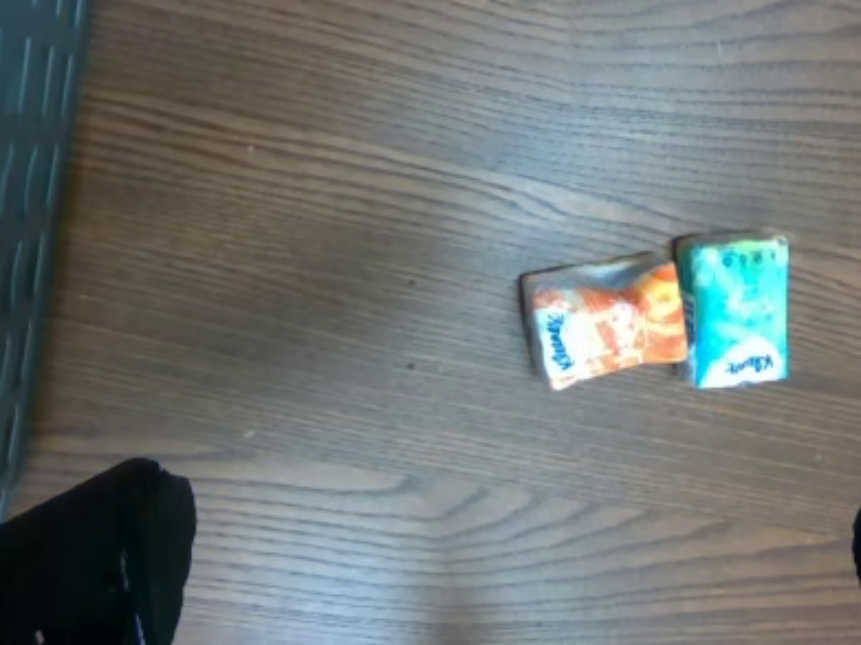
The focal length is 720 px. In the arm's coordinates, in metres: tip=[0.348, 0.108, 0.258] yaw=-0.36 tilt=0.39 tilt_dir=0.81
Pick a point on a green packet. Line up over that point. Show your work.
Green packet: pixel (736, 260)
Spot straight below the gripper: (431, 265)
Gap right in the picture ~ 0.147 m
Gap up in the picture ~ 0.004 m
Picture right, in the arm's axes = (cos(yaw), sin(yaw)) = (cos(-0.36), sin(-0.36)) = (0.936, -0.352)
Picture up, in the arm's axes = (-sin(yaw), cos(yaw)) = (0.352, 0.936)
Move = gap right * picture right + gap up * picture up = 0.147 * (0.936, -0.352) + 0.004 * (0.352, 0.936) = (0.139, -0.048) m
Target = tip + move = (0.348, 0.108) + (0.139, -0.048) = (0.487, 0.060) m
Length of the move = sqrt(0.139**2 + (-0.048)**2) = 0.147 m
Lined up before the move (within 0.02 m)? 0.147 >= 0.02, so no
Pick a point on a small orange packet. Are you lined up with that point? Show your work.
Small orange packet: pixel (604, 307)
Spot straight below the gripper: (431, 265)
Gap right in the picture ~ 0.080 m
Gap up in the picture ~ -0.018 m
Picture right, in the arm's axes = (cos(yaw), sin(yaw)) = (cos(-0.36), sin(-0.36)) = (0.936, -0.352)
Picture up, in the arm's axes = (-sin(yaw), cos(yaw)) = (0.352, 0.936)
Move = gap right * picture right + gap up * picture up = 0.080 * (0.936, -0.352) + (-0.018) * (0.352, 0.936) = (0.069, -0.045) m
Target = tip + move = (0.348, 0.108) + (0.069, -0.045) = (0.417, 0.063) m
Length of the move = sqrt(0.069**2 + (-0.045)**2) = 0.082 m
Lined up (within 0.02 m)? 0.082 >= 0.02, so no
